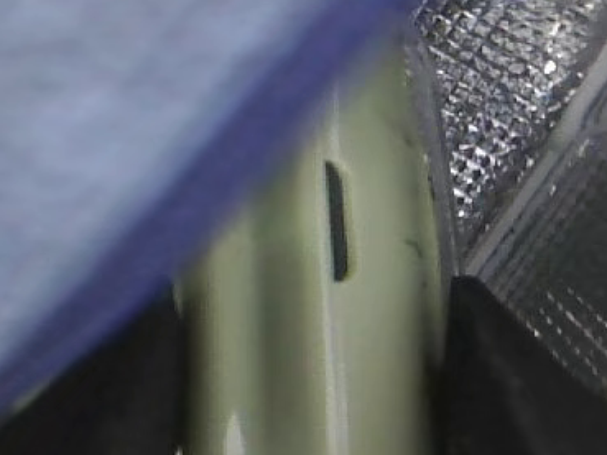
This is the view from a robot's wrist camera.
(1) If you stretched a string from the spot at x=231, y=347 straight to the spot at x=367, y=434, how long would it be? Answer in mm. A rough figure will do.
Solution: 20 millimetres
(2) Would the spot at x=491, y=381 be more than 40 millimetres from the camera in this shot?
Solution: yes
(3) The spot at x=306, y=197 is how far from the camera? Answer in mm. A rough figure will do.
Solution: 102 millimetres
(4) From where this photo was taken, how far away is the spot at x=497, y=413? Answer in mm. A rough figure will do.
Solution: 88 millimetres
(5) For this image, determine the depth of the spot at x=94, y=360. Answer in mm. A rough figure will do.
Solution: 96 millimetres
